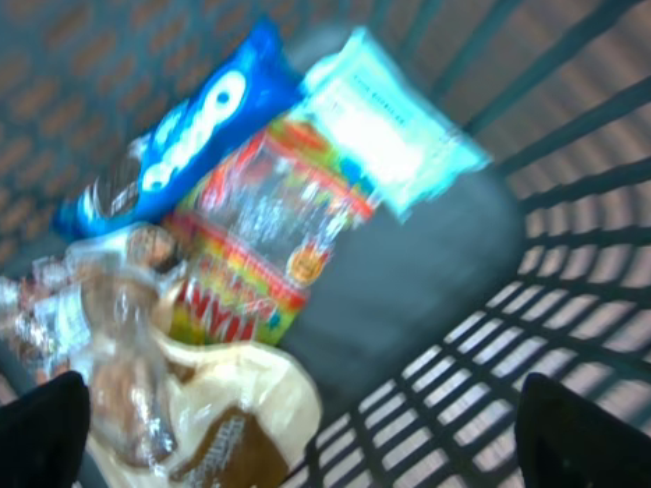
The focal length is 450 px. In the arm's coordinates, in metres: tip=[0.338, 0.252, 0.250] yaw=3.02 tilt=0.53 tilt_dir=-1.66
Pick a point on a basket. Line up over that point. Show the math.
Basket: pixel (568, 265)
Where the gripper would land: (301, 309)
Offset right in the image ≈ 0.156 m
Offset up in the image ≈ 0.032 m
Image right, in the arm's axes = (cos(yaw), sin(yaw)) = (cos(3.02), sin(3.02)) = (-0.993, 0.121)
Image up, in the arm's axes = (-sin(yaw), cos(yaw)) = (-0.121, -0.993)
Move = offset right × image right + offset up × image up = 0.156 × (-0.993, 0.121) + 0.032 × (-0.121, -0.993) = (-0.159, -0.013) m
Target = tip + move = (0.338, 0.252) + (-0.159, -0.013) = (0.179, 0.239) m
Distance to move = √((-0.159)² + (-0.013)²) = 0.160 m
Lined up to begin with (within 0.02 m)? 0.160 ≥ 0.02, so no
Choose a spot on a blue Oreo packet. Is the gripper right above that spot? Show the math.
Blue Oreo packet: pixel (248, 91)
Where the gripper would land: (301, 309)
Offset right in the image ≈ -0.035 m
Offset up in the image ≈ 0.143 m
Image right, in the arm's axes = (cos(yaw), sin(yaw)) = (cos(3.02), sin(3.02)) = (-0.993, 0.121)
Image up, in the arm's axes = (-sin(yaw), cos(yaw)) = (-0.121, -0.993)
Move = offset right × image right + offset up × image up = -0.035 × (-0.993, 0.121) + 0.143 × (-0.121, -0.993) = (0.017, -0.146) m
Target = tip + move = (0.338, 0.252) + (0.017, -0.146) = (0.355, 0.106) m
Distance to move = √(0.017² + (-0.146)²) = 0.147 m
Lined up (within 0.02 m)? 0.147 ≥ 0.02, so no
